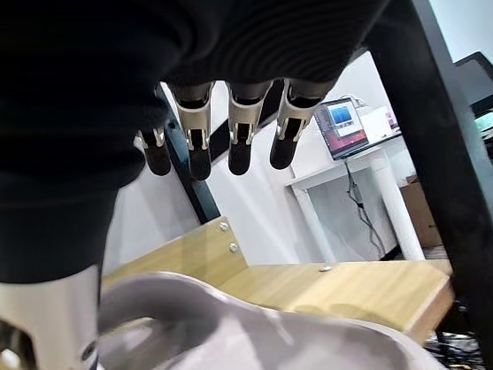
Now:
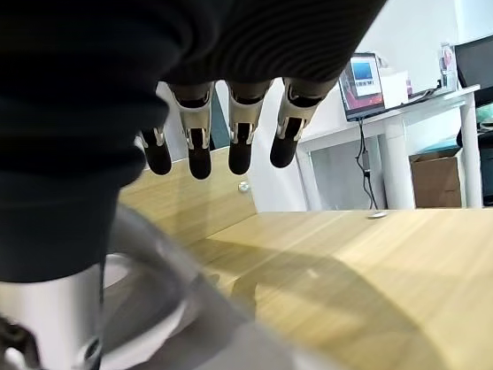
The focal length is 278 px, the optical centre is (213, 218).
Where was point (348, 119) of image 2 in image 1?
[334, 159]
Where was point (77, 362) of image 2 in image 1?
on the gripper
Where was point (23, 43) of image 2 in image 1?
on the gripper
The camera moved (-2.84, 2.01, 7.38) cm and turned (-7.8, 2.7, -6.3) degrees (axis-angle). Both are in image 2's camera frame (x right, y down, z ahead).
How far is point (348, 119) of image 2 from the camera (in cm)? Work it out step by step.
Same point in image 1: (334, 159)
Lens distortion: small
Without the rotation = (334, 159) rotated by (7.8, -2.7, 6.3) degrees = (331, 133)
Parallax in x = 331 - 348 = -17 px
Pixels from centre = 331 - 213 = 118 px
Depth = (focal length · move right - pixels from centre · move ahead) / parallax = (278 · (-2.84) - 118 · 7.38) / (-17) = (-789.52 - 870.84) / (-17) = -1660.36 / (-17) = 97.7 cm
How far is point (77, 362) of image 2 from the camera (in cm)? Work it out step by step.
Same point in image 1: it moves with the camera, so can't triangulate
Depth ≈ 7.0 cm
